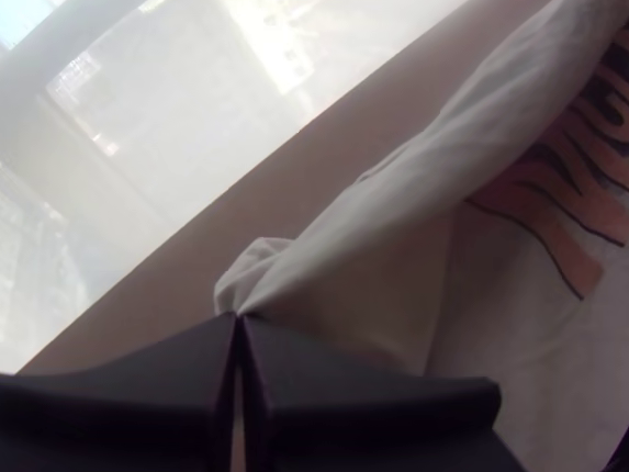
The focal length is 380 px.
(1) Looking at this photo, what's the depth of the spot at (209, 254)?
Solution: That's 217 mm.
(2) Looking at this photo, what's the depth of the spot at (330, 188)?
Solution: That's 209 mm.
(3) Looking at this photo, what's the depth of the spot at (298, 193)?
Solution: That's 217 mm.
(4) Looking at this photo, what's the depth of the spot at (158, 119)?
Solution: That's 333 mm.
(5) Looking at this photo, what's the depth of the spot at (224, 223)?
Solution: That's 228 mm.
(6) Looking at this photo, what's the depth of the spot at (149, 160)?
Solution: That's 351 mm.
